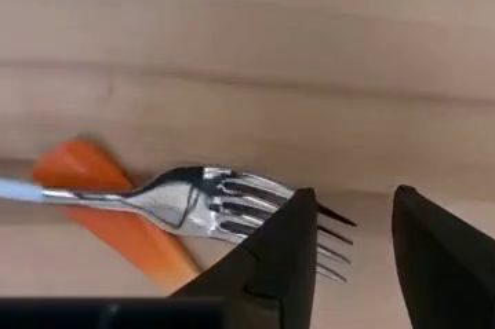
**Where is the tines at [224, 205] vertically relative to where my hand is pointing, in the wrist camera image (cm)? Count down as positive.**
0.6

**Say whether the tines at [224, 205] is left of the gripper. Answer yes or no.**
yes

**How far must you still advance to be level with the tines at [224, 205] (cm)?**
0.8

